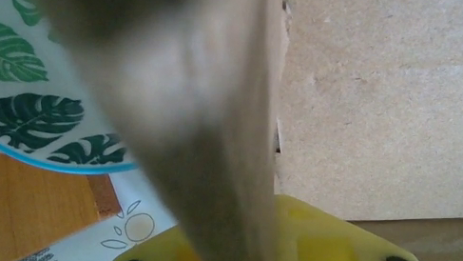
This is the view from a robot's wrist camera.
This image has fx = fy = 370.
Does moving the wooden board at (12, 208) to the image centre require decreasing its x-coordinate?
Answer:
no
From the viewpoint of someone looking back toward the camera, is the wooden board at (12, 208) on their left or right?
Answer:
right
